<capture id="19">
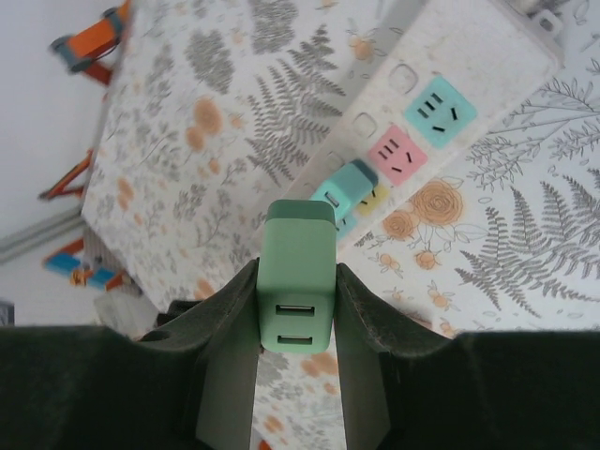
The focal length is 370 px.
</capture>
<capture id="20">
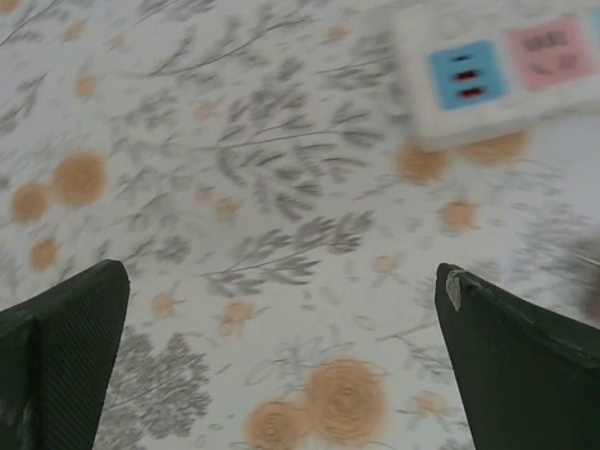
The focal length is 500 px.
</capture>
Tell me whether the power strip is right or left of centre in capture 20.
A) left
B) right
B)
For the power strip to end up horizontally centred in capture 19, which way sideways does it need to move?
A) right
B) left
B)
